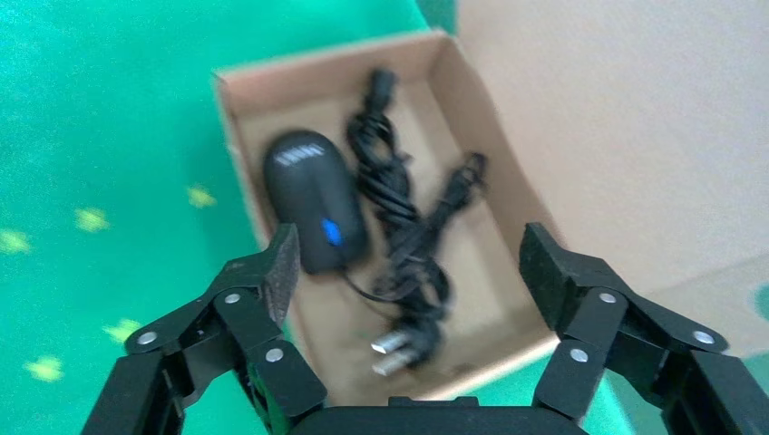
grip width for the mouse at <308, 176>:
6 centimeters
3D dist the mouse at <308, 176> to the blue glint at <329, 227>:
4 centimeters
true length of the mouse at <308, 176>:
11 centimeters
